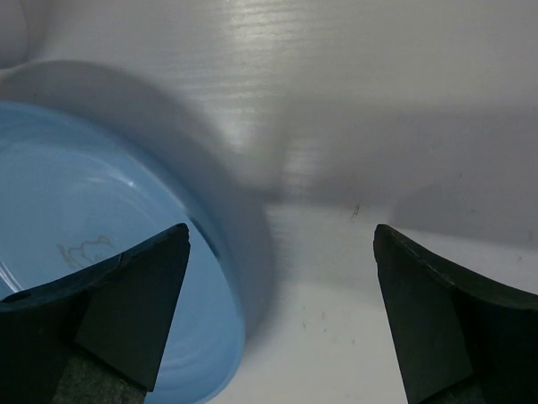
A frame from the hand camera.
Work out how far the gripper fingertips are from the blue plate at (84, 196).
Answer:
about 4.3 inches
